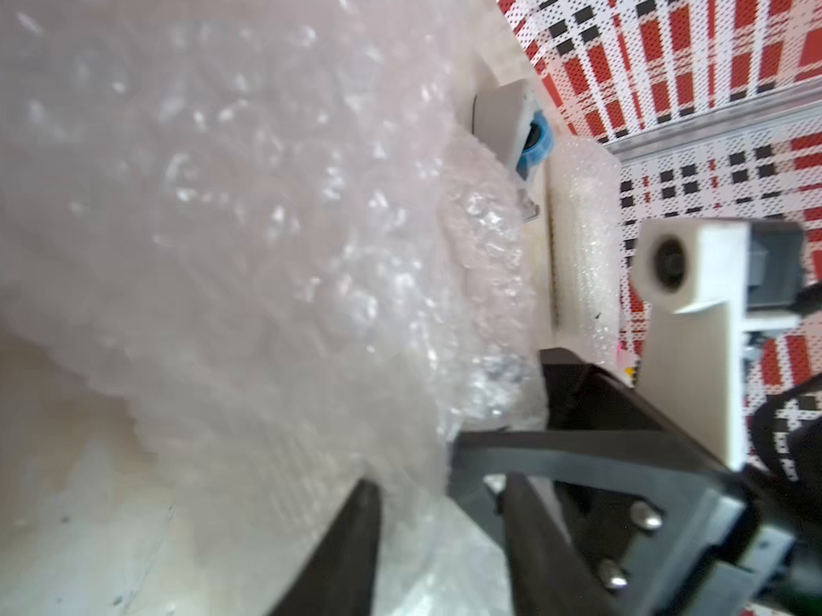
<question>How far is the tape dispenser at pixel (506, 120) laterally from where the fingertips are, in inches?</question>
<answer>Right 2.3 in.</answer>
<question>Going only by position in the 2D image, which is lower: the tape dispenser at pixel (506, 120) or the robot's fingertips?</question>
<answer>The robot's fingertips.</answer>
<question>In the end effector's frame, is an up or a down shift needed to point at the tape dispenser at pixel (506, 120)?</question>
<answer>Up.</answer>
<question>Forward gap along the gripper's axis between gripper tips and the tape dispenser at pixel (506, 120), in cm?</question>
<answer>27.3 cm.</answer>
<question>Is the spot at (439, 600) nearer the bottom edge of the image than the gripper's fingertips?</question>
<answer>Yes.</answer>
